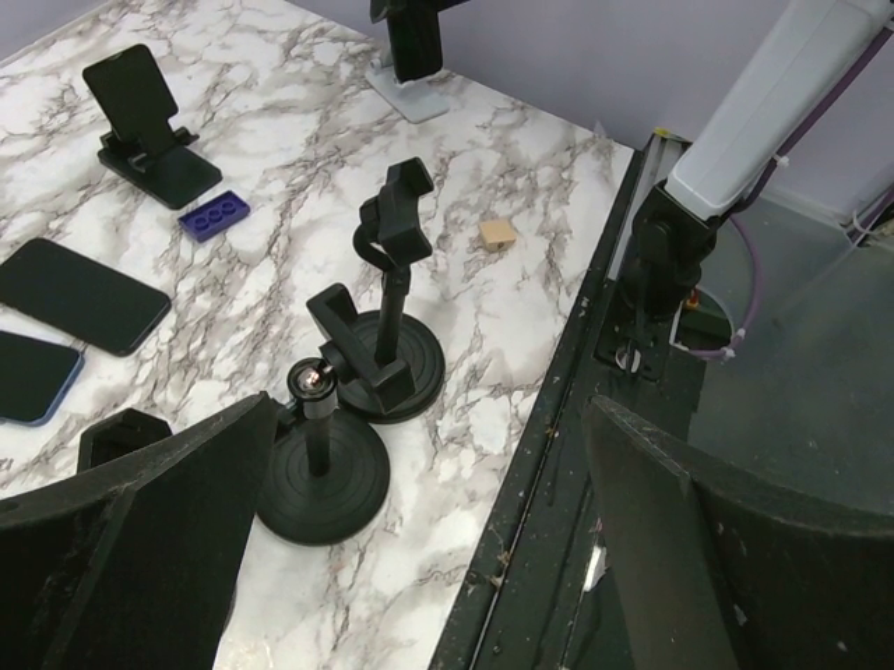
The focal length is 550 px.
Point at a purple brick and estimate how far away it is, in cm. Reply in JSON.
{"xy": [210, 219], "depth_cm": 55.0}
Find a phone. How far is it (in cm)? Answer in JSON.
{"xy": [53, 285], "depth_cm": 48.5}
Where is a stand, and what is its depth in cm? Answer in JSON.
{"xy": [144, 152], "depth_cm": 54.0}
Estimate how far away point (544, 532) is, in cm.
45.5
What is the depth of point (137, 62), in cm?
49.8
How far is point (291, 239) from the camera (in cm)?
56.6
